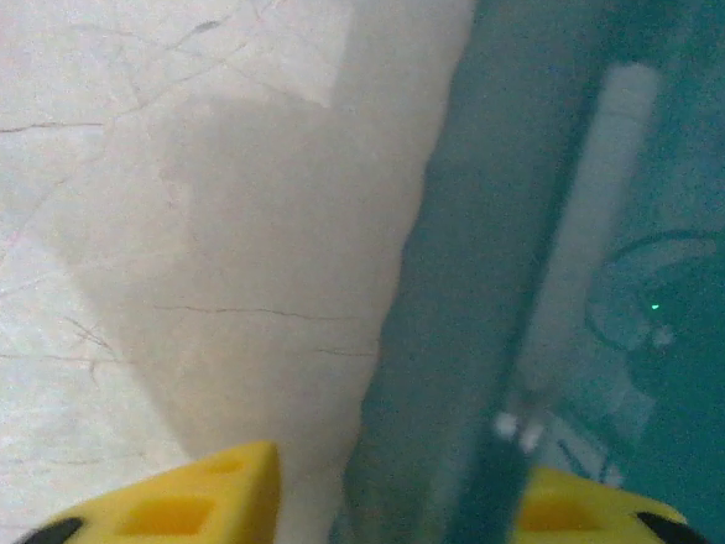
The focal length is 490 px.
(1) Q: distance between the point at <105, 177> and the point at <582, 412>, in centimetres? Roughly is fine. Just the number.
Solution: 13
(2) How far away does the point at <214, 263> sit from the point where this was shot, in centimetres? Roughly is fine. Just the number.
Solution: 9
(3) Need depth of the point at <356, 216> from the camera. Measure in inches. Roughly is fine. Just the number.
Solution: 4
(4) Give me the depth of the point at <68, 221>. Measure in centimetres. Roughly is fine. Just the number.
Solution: 9
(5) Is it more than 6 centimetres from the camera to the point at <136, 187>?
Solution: Yes.
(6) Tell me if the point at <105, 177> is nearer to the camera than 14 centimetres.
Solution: Yes.
